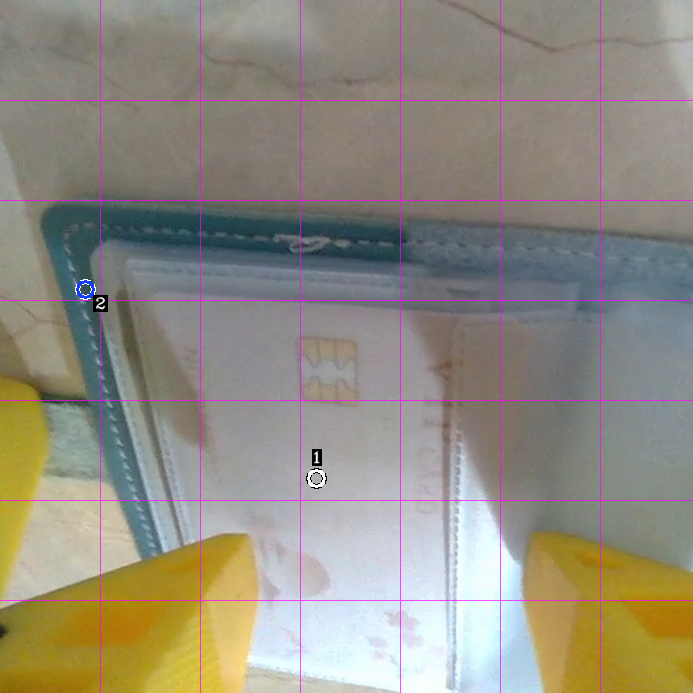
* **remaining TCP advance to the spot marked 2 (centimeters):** 2
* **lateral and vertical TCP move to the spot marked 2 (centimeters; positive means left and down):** 5, -4
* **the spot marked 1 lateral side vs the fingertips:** left
